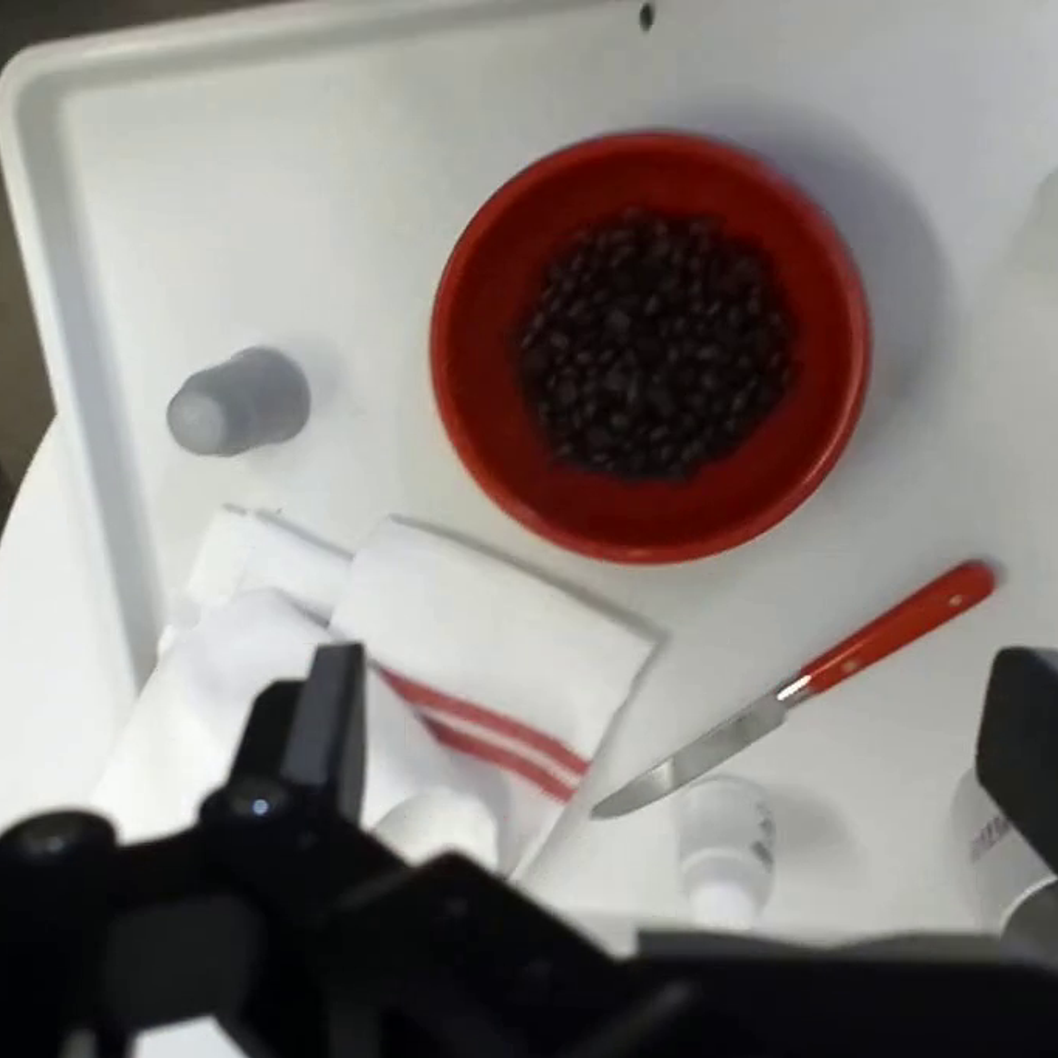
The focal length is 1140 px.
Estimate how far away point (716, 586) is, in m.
0.503
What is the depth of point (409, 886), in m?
0.095
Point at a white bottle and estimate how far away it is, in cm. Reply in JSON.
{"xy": [725, 843], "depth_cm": 50.2}
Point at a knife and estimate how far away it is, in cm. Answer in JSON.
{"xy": [800, 690], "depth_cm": 50.5}
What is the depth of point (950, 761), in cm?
49.9
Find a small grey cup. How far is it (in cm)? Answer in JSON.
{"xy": [237, 401], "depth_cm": 48.2}
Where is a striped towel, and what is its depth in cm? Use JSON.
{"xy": [485, 620], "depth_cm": 53.0}
